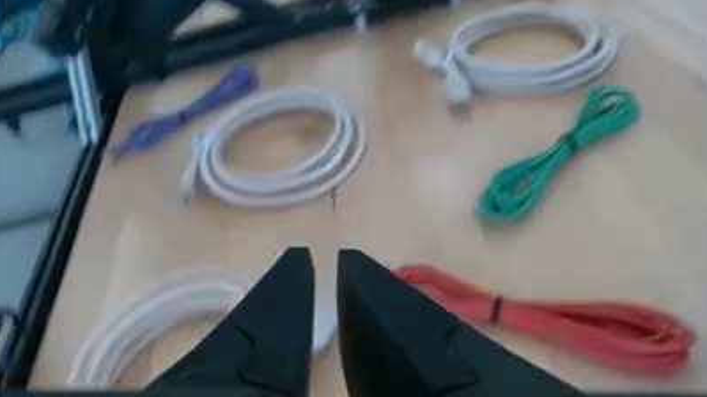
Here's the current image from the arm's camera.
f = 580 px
> How far does the spot at (22, 137) lie from the point of view of this shot in centimeters? Round it.
241 cm
> How far off is the spot at (169, 245) from whoever took this picture in centimeters? Round it.
45 cm
> Tell me the distance from the viewpoint to the spot at (263, 45). I need it in centimeters. Round it.
67 cm
> So how far away from us is the spot at (498, 4) in this picture in centimeters? Round it.
62 cm
> So how far away from us is the spot at (539, 360) in this picture in centimeters? Round it.
32 cm
> Distance of the spot at (385, 98) relative to the spot at (539, 360) in centimeters? Round it.
29 cm
> What's the z-distance of the spot at (385, 98) from the camera in centimeters? Round it.
54 cm
